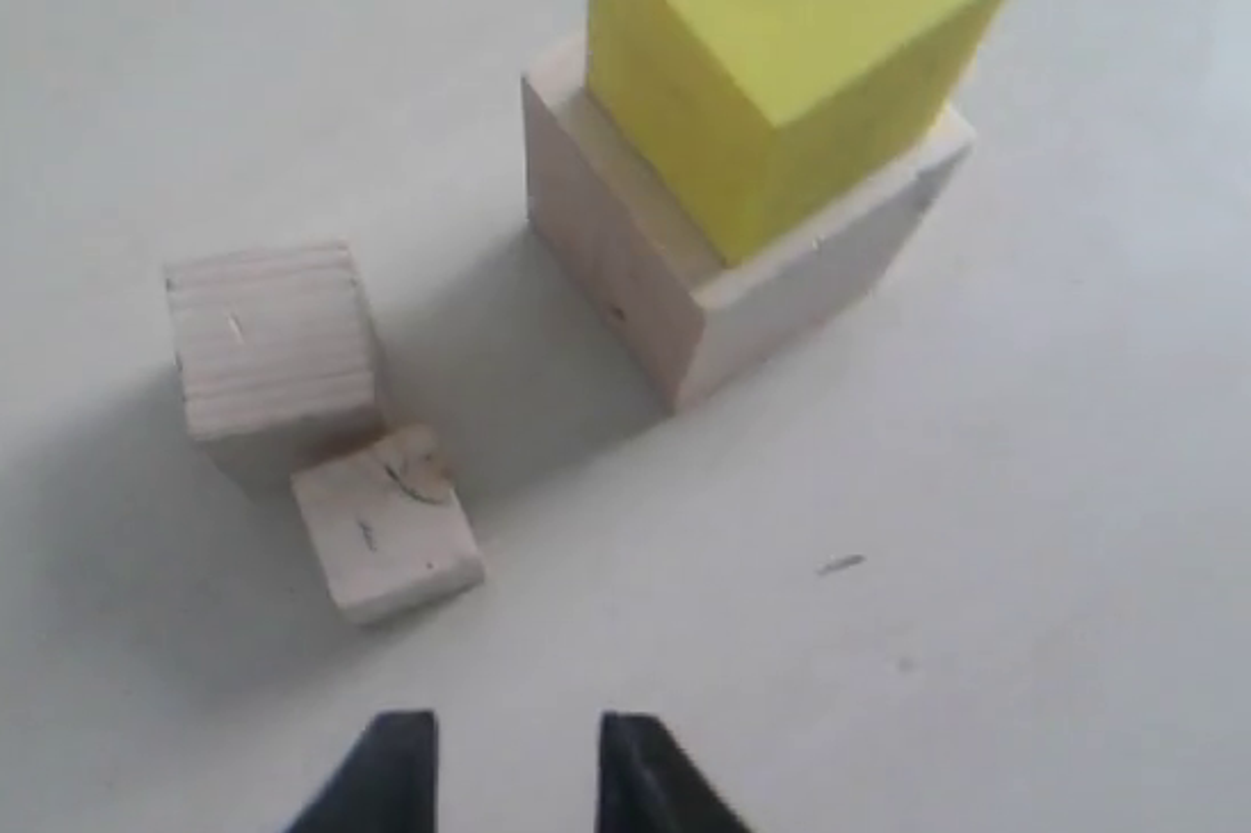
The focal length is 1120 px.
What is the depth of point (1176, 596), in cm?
32.3
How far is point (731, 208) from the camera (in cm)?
24.5
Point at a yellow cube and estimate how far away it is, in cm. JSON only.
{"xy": [761, 103], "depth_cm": 20.9}
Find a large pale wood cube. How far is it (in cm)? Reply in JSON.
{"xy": [695, 318], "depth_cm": 27.3}
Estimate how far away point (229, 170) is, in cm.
36.5
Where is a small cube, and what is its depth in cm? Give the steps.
Pixel: (380, 507)
Edge pixels: (318, 552), (457, 500)
Span in pixels = √((457 - 318)² + (552 - 500)²) = 148 px
Physical span ≈ 3.9 cm
Distance = focal length × physical span / span in pixels = 1120 × 3.9 / 148 = 29.5 cm
